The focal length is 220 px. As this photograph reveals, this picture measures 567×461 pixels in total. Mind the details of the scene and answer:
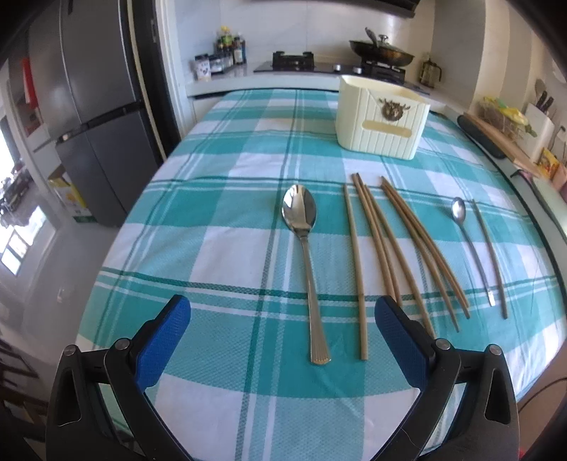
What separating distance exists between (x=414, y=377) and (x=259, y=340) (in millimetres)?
139

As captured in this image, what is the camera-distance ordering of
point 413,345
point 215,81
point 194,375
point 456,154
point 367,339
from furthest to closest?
point 215,81, point 456,154, point 367,339, point 194,375, point 413,345

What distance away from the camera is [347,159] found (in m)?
0.353

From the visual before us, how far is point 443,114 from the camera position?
605mm

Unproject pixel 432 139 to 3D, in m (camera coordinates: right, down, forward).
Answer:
(0.404, -0.256, 0.445)

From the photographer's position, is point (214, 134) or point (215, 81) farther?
point (215, 81)

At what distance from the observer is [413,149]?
1.123ft

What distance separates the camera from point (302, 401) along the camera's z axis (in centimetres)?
13.8

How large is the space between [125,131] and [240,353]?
0.997m

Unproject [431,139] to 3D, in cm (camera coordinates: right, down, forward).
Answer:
(39.9, -25.4, 44.3)

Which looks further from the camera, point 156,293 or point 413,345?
point 156,293

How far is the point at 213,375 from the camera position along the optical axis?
0.498ft

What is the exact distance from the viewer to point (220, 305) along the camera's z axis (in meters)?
0.195

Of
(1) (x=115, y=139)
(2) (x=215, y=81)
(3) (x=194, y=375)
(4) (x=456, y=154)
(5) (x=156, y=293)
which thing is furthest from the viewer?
(1) (x=115, y=139)

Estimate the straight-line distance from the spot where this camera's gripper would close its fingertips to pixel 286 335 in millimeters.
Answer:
71

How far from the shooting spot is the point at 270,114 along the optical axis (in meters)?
0.489

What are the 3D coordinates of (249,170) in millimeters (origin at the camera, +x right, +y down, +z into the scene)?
(-51, -100, 329)

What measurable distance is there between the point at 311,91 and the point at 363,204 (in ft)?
1.873

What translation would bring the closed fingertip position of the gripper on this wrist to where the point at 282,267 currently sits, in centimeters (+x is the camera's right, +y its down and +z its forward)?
(0.1, -0.2, 9.2)

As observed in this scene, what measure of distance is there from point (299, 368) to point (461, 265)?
238 mm

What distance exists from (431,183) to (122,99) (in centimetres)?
105.3

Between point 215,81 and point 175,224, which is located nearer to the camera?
point 175,224

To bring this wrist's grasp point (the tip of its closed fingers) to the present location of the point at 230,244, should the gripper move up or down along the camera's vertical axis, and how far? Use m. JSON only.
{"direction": "up", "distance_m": 0.025}

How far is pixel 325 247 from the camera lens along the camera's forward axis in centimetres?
23.8

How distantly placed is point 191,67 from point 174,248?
0.808m

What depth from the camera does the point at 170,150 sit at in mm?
783

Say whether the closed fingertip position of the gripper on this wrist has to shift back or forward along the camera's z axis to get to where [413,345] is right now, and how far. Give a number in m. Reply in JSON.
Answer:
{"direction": "back", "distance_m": 0.064}
